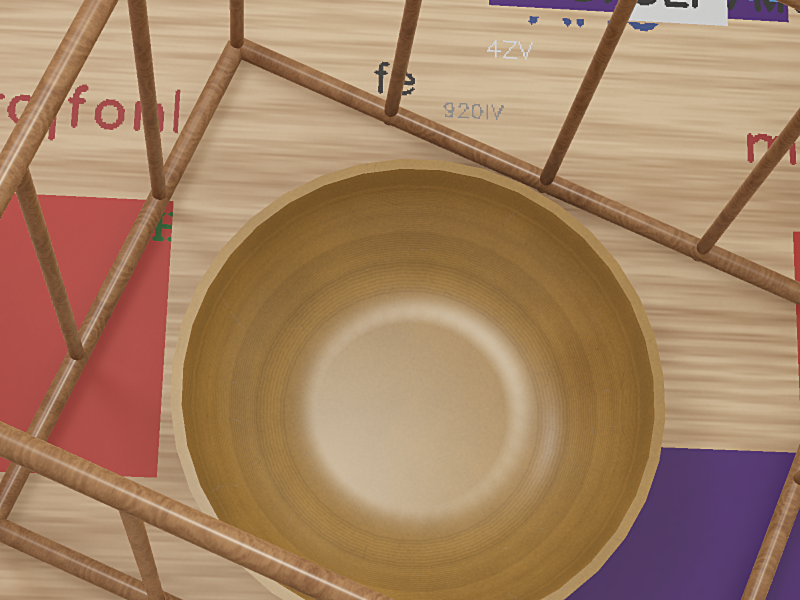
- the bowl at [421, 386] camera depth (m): 0.536
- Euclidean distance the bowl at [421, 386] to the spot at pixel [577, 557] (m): 0.069
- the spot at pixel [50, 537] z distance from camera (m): 0.518
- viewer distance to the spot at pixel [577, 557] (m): 0.505
